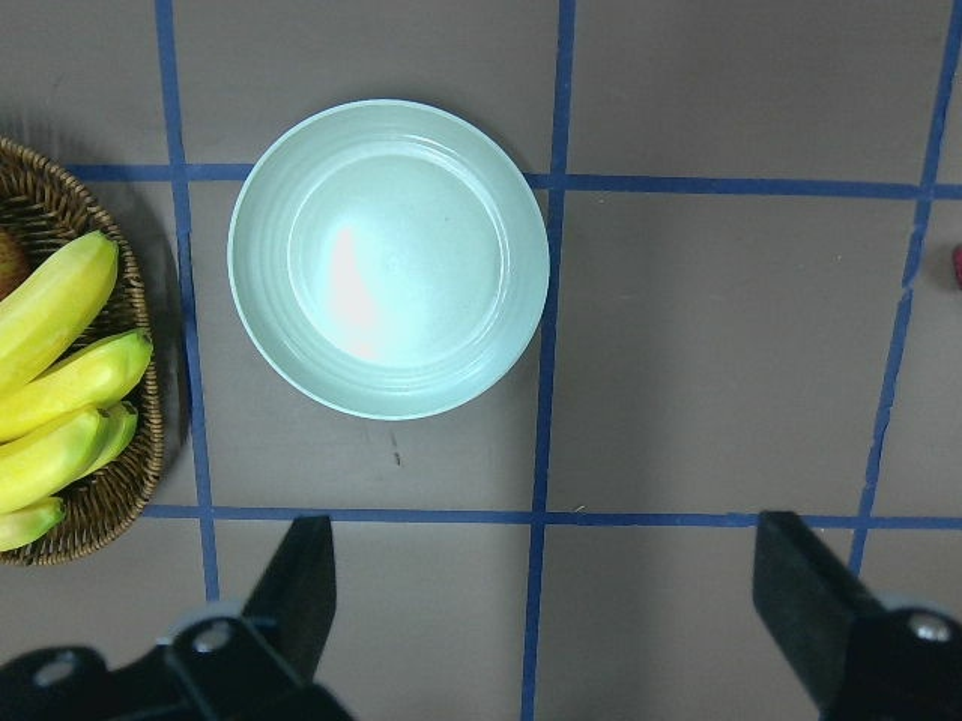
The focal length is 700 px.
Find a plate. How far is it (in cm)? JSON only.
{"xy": [388, 241], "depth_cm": 44.7}
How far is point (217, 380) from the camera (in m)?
0.476
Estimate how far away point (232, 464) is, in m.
0.493
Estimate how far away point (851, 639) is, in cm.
10.6
